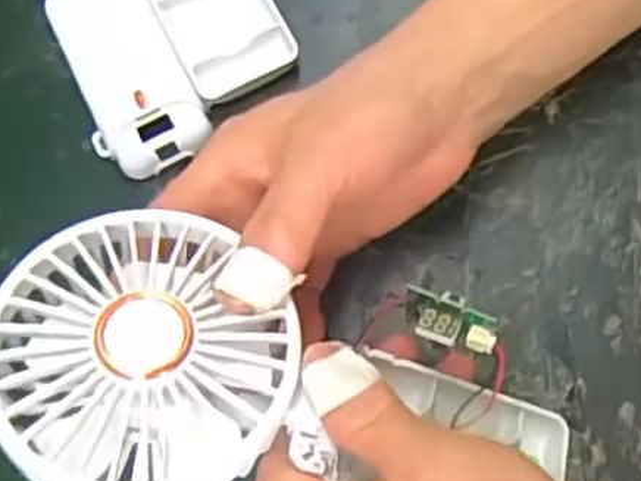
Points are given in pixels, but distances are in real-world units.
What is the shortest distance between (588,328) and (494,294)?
3.8cm

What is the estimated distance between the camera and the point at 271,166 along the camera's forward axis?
0.28 meters

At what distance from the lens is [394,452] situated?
23.9 cm

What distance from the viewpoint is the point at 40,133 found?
15.07 inches

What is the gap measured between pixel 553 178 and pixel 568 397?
87mm

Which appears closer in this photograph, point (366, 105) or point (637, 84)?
point (366, 105)

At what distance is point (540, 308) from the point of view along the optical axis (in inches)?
13.27

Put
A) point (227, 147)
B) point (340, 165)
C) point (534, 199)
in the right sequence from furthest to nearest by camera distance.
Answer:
point (534, 199) > point (227, 147) > point (340, 165)

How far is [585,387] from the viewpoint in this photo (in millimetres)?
327

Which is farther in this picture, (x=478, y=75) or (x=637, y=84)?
(x=637, y=84)

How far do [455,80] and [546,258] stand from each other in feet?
0.32

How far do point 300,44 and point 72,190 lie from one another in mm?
113

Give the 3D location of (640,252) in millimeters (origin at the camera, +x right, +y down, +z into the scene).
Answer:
(126, 5, 337)

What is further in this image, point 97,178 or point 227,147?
point 97,178

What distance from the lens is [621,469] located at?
319 mm

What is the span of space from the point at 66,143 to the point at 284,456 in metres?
0.18

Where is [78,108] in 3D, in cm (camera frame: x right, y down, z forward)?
(-10.2, -5.7, 38.1)

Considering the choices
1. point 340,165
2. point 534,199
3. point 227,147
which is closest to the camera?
point 340,165

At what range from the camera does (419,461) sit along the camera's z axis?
23.5 cm

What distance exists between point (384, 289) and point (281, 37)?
4.44 inches

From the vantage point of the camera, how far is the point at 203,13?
372mm

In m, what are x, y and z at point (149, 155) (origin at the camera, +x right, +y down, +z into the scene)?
(-0.068, -0.035, 0.360)

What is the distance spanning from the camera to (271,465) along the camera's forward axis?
0.26 m
